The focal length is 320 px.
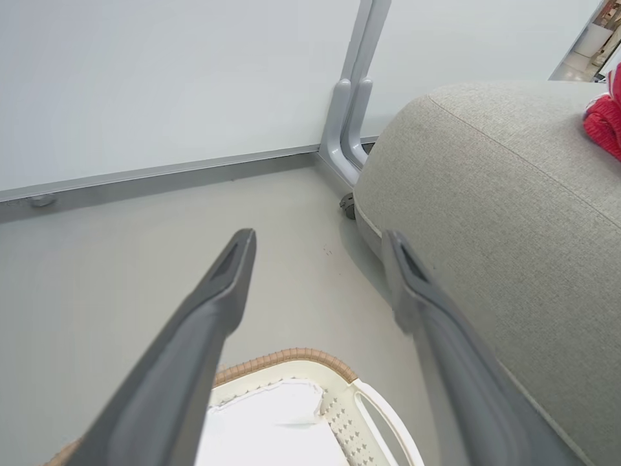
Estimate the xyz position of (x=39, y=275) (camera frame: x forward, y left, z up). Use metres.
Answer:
(0.460, 0.404, -0.064)

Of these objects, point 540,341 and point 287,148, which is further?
point 287,148

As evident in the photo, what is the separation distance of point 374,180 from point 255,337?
1.006 ft

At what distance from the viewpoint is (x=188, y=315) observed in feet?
0.238

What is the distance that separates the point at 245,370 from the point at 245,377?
0.063 ft

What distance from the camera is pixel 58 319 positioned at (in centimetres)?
42.7

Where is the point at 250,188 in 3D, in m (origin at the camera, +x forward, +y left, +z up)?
(0.700, 0.131, 0.100)

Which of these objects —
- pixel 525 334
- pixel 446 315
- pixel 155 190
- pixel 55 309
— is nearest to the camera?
pixel 446 315

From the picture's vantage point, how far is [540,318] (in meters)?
0.347

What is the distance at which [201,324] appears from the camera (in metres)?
0.071

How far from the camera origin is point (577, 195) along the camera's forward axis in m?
0.322

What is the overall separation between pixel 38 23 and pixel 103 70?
0.083 metres

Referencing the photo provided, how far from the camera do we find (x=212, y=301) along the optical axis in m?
0.076

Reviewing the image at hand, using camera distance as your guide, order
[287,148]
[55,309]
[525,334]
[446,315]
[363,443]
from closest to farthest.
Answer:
1. [446,315]
2. [363,443]
3. [525,334]
4. [55,309]
5. [287,148]

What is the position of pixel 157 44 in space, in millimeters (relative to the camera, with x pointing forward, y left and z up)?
(429, 215, 266)

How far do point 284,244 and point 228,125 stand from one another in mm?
247

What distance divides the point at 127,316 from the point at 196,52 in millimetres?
404

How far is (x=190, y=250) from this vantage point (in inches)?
21.83

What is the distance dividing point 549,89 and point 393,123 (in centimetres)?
26.3

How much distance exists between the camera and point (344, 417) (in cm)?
34.1

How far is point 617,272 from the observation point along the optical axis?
294mm

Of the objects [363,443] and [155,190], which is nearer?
[363,443]

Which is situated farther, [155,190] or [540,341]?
[155,190]
